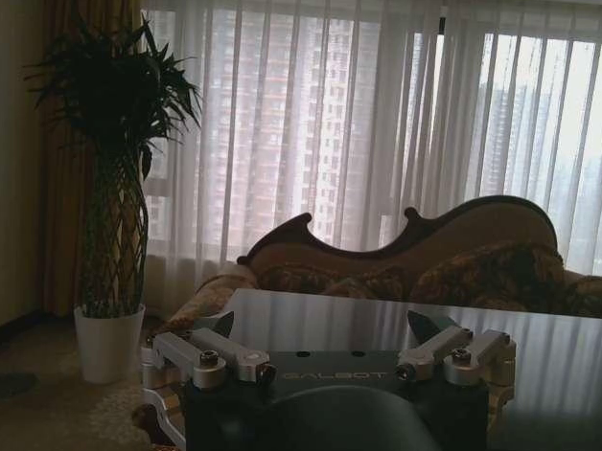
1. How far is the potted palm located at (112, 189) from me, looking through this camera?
The potted palm located at (112, 189) is at a depth of 1.82 m.
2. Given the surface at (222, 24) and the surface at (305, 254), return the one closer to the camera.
Between the surface at (222, 24) and the surface at (305, 254), the one that comes first in depth is the surface at (305, 254).
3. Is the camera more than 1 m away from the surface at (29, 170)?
Yes.
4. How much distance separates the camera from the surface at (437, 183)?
The distance from the camera to the surface at (437, 183) is 2.55 m.
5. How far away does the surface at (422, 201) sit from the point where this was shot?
The distance from the camera to the surface at (422, 201) is 2.56 m.
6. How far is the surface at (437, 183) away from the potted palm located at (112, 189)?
The actual distance between the surface at (437, 183) and the potted palm located at (112, 189) is close to 1.98 m.
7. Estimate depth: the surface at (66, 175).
The distance from the camera to the surface at (66, 175) is 2.32 m.
